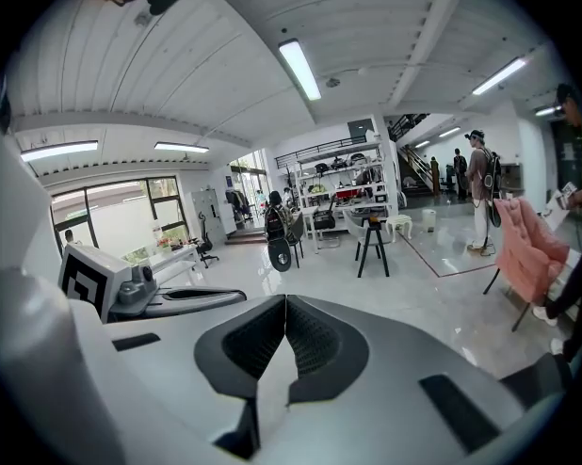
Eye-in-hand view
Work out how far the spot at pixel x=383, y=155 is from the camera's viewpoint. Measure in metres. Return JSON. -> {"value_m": 2.526}
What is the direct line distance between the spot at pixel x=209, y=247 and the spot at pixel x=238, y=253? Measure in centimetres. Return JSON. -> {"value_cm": 71.0}
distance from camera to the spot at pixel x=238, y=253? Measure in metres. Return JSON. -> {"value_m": 3.343}
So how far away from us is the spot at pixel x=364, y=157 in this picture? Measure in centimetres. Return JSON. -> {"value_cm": 245.7}
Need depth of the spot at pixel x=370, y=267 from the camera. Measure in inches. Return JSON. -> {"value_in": 68.0}
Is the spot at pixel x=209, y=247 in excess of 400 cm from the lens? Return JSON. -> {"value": false}
